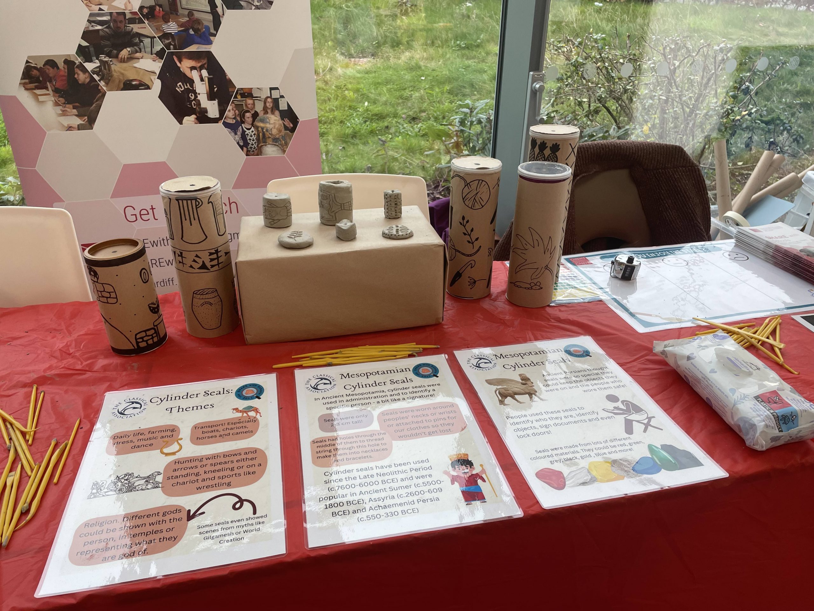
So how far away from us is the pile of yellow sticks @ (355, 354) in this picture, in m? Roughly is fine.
I'd estimate 0.89 metres.
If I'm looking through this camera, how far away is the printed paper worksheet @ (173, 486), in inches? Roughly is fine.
About 28 inches from the camera.
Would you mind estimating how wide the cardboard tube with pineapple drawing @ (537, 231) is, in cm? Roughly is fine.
About 7 centimetres, judging by the image.
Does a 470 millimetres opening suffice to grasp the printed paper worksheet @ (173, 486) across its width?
yes
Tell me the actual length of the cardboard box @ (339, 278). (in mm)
close to 269 millimetres
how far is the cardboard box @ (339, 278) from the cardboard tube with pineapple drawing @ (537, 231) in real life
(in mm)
Best guess: 287 millimetres.
